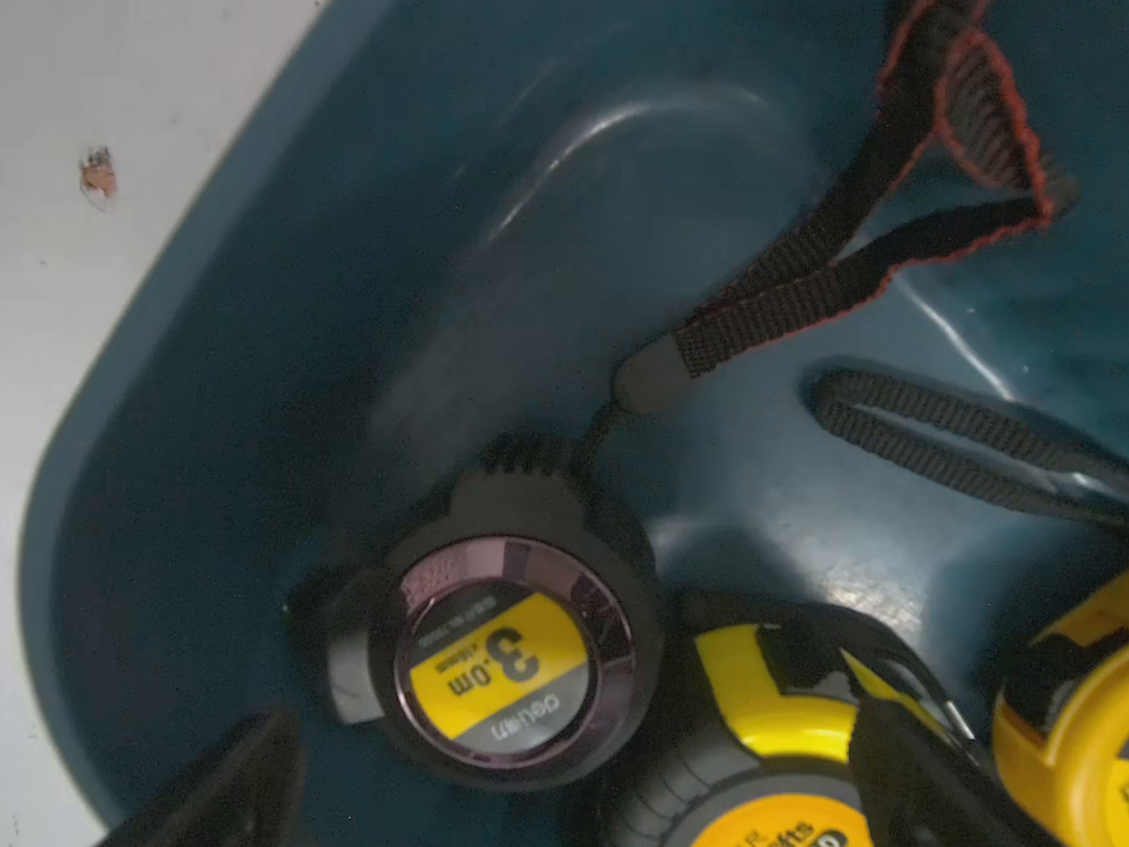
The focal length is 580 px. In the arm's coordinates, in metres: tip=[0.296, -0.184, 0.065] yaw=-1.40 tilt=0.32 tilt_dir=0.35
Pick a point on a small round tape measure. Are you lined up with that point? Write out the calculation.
Small round tape measure: at (488, 641)
Spot straight below the gripper: (535, 615)
Offset right in the picture ~ -0.009 m
Offset up in the picture ~ -0.007 m
Picture right, in the arm's axes = (cos(yaw), sin(yaw)) = (cos(-1.40), sin(-1.40)) = (0.170, -0.985)
Picture up, in the arm's axes = (-sin(yaw), cos(yaw)) = (0.985, 0.170)
Move = offset right * picture right + offset up * picture up = -0.009 * (0.170, -0.985) + (-0.007) * (0.985, 0.170) = (-0.008, 0.008) m
Goal = tip + move = (0.296, -0.184) + (-0.008, 0.008) = (0.288, -0.176) m
Distance to move = sqrt((-0.008)**2 + 0.008**2) = 0.011 m
Lined up (within 0.02 m)? 0.011 < 0.02, so yes
